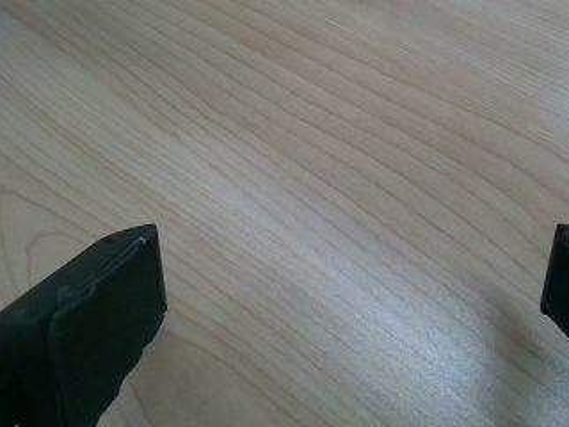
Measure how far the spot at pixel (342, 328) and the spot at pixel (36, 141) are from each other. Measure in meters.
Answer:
0.138 m
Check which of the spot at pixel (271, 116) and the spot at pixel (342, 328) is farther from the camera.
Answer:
The spot at pixel (271, 116)
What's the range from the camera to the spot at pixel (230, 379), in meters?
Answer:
0.104 m
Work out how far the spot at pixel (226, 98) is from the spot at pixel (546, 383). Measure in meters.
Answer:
0.143 m
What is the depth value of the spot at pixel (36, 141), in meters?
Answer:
0.159 m
